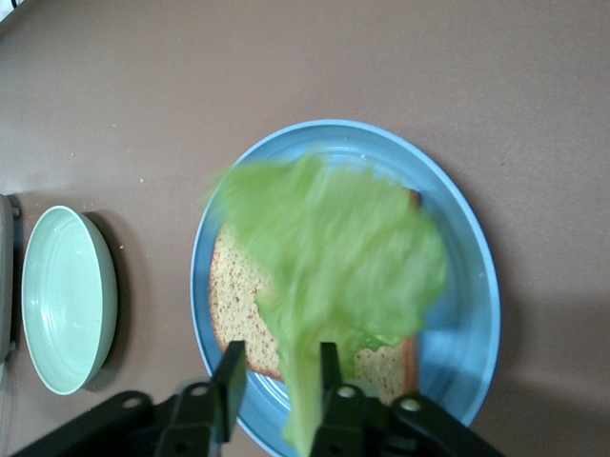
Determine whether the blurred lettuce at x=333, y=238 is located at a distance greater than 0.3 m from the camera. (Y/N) N
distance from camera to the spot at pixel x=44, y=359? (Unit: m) ~0.421 m
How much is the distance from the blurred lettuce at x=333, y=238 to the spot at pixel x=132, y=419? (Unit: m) ~0.114 m
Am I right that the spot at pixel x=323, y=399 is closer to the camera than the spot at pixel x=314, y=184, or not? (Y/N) Y
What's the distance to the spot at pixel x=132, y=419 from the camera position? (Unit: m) ~0.104 m
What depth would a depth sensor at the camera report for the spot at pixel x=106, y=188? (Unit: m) ~0.394 m
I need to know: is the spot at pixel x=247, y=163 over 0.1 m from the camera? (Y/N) Y
